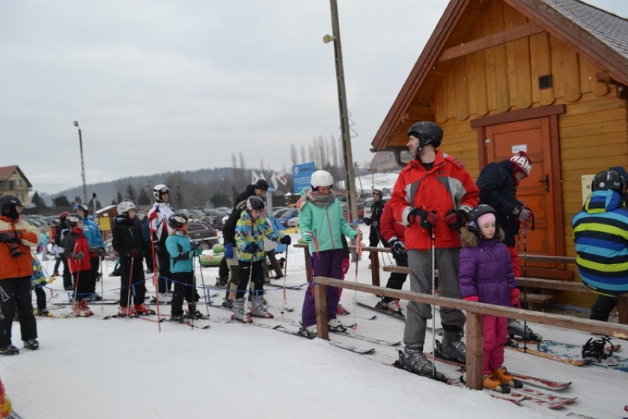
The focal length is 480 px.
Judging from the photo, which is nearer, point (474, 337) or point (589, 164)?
point (474, 337)

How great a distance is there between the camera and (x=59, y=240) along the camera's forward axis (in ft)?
36.3

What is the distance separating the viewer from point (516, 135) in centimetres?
744

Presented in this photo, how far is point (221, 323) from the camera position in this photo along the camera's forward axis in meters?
6.77

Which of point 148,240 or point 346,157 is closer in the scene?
point 148,240

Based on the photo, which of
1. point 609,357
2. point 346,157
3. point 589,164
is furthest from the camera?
point 346,157

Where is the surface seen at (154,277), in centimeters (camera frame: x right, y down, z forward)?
(-235, 100, 704)

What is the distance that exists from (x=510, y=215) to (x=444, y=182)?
141 centimetres

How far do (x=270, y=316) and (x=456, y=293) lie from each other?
3.31 meters

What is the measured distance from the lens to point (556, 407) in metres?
3.65

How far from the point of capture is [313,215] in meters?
5.87

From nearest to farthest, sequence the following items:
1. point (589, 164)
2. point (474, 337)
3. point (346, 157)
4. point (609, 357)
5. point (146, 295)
point (474, 337) → point (609, 357) → point (589, 164) → point (146, 295) → point (346, 157)

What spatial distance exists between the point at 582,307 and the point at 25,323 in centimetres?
750

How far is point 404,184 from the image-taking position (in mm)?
4539

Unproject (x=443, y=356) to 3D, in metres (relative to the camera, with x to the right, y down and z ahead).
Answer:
(1.29, 1.47, 4.78)

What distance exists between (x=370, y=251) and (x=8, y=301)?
5.20 meters

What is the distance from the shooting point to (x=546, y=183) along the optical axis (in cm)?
710

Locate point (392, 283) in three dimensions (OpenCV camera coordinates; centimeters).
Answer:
(118, 111, 718)

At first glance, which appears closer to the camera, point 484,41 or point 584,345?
point 584,345

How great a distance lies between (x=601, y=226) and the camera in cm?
466

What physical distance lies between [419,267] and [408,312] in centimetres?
44

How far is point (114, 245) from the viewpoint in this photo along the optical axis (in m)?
7.46

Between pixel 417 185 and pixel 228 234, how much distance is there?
3538mm
